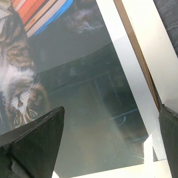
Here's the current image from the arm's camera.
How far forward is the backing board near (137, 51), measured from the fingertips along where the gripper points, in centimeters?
4.7 centimeters

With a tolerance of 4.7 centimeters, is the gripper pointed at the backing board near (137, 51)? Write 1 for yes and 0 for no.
1

